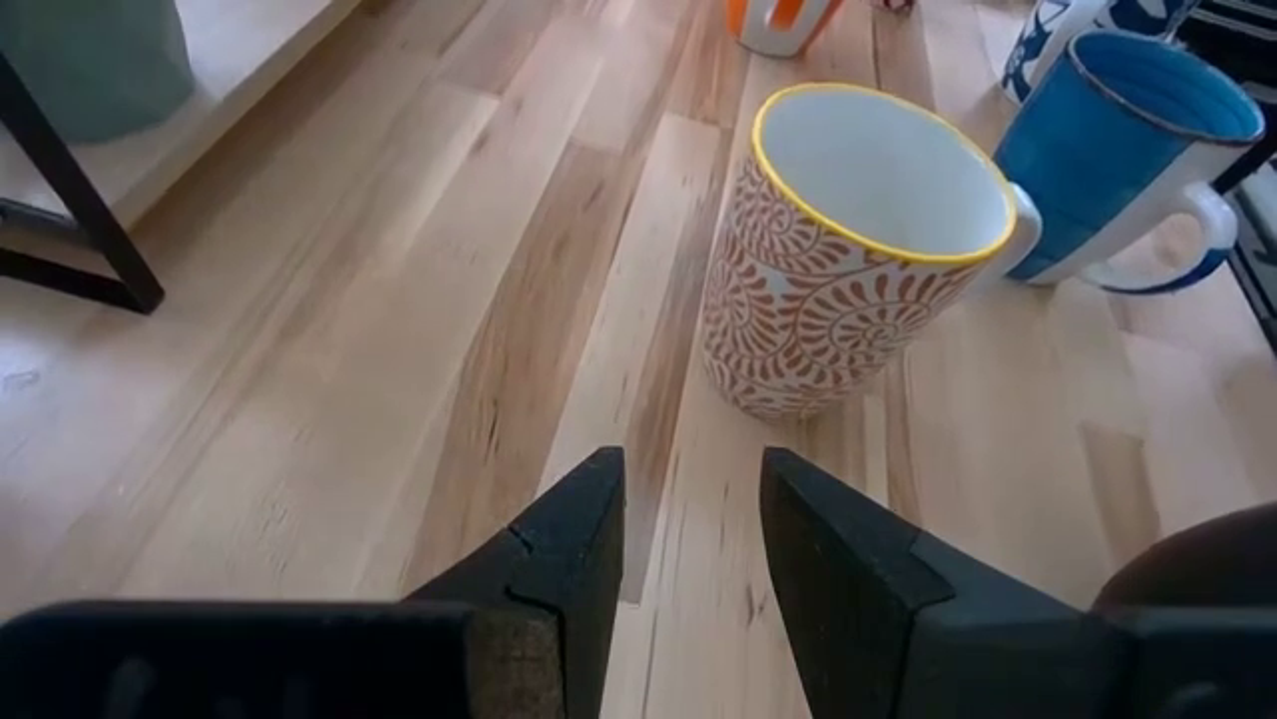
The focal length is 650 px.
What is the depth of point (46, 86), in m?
0.20
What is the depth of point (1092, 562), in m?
0.26
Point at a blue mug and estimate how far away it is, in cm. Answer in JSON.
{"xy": [1138, 120], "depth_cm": 26.1}
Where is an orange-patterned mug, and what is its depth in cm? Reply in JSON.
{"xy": [880, 216], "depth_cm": 24.5}
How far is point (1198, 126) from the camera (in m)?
0.30
